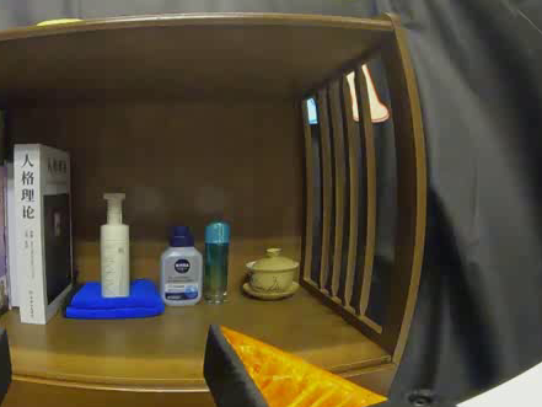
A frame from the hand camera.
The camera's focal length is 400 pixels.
<question>Estimate the camera's range to the lidded cup at <272, 274>. Answer in cm.</question>
<answer>60.4 centimeters</answer>
<question>Camera distance of the spot at <111, 299> in cm?</question>
<answer>49.4 centimeters</answer>
<question>what's the real distance the spot at <111, 299> to the pump bottle at <114, 246>
Answer in cm.</question>
<answer>9.4 centimeters</answer>
<question>Depth reading at the countertop at <167, 348> in cm?</question>
<answer>41.8 centimeters</answer>
<question>In this image, is the spot at <316, 92> over 140 centimeters away from the camera? (Y/N)</question>
<answer>N</answer>
<question>Which of the two, the spot at <6, 69> or the blue cloth at <114, 303>, is further from the camera?</question>
<answer>The blue cloth at <114, 303></answer>
